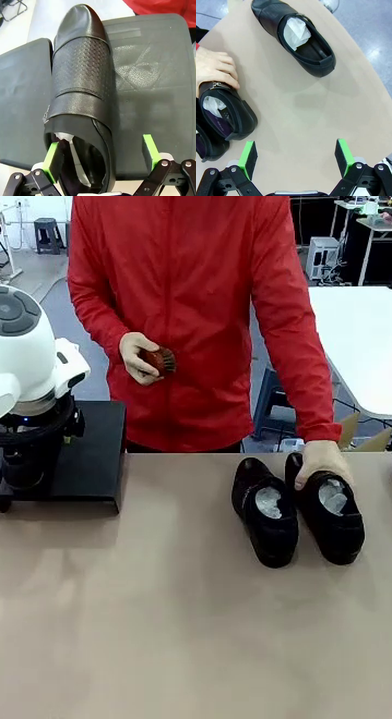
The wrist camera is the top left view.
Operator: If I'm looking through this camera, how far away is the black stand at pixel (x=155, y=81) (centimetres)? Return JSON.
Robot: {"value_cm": 18.9}
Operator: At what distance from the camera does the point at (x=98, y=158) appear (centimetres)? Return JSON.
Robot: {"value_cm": 18.5}
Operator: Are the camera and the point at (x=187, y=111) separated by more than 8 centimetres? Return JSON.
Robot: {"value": true}
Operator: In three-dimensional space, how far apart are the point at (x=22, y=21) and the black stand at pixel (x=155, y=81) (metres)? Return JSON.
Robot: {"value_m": 2.262}
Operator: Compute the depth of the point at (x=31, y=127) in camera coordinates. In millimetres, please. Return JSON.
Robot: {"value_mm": 256}
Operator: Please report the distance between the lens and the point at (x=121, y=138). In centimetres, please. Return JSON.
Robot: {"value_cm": 21.3}
